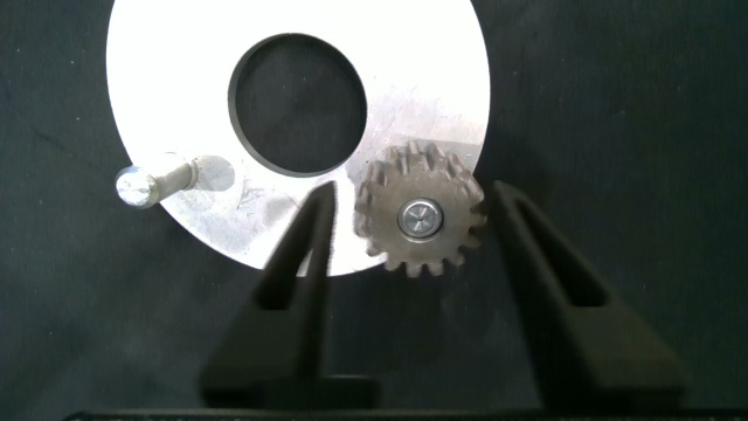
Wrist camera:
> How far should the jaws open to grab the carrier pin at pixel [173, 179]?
1.4 cm
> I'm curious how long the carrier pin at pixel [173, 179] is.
2.9 cm
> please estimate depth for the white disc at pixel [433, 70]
13.3 cm
